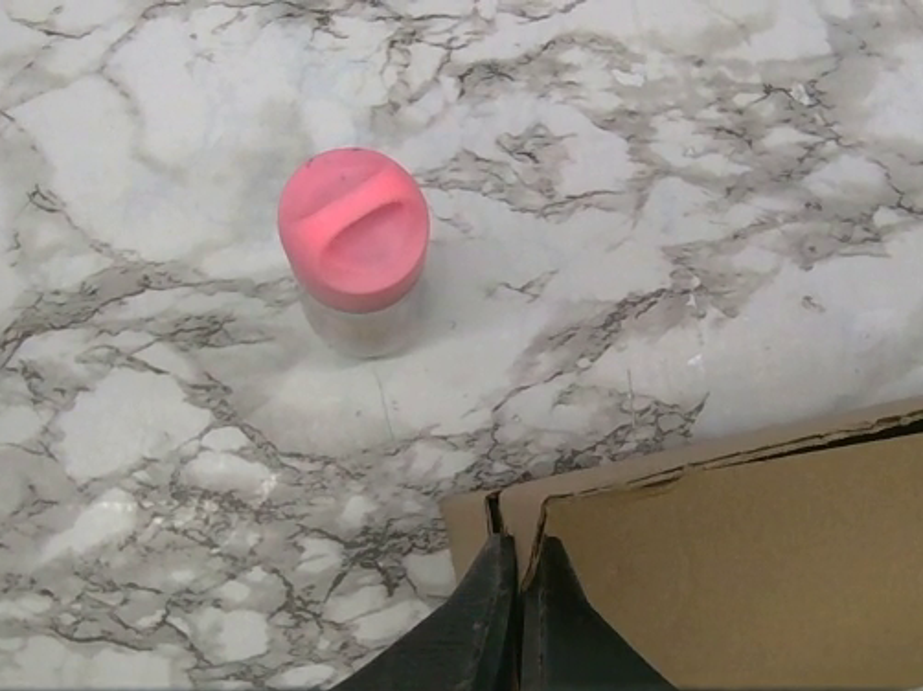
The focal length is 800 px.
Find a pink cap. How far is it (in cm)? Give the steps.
Pixel: (350, 206)
Endpoints: (353, 149), (353, 311)
Span in the image = 311 - 149 = 162 px
Actual span ≈ 4.4 cm
Depth = focal length · actual span / span in the image = 800 · 4.4 / 162 = 21.7 cm
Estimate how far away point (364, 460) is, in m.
0.34
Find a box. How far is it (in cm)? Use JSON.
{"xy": [898, 546], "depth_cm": 19.3}
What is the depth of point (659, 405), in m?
0.37
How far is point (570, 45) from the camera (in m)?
0.36
